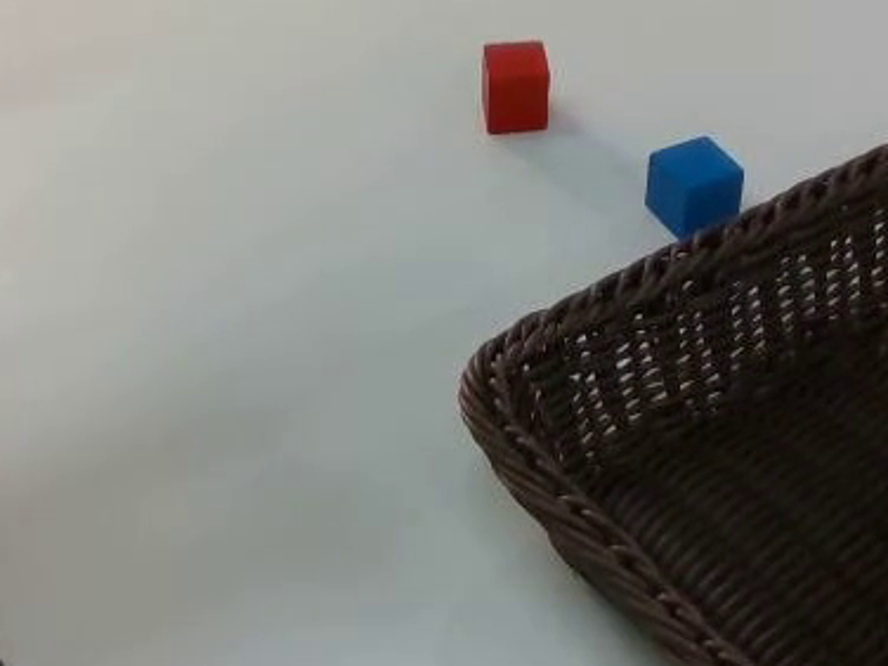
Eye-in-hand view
What would you say the width of the red block at column 516, row 69 is? Tell me briefly. Answer: My estimate is 0.030 m.
What's the depth of the red block at column 516, row 69 in this frame? Tell me briefly. Answer: It's about 0.660 m away.
What's the z-distance of the small blue block at column 693, row 194 from the camera? Tell me briefly. Answer: Its depth is about 0.603 m.
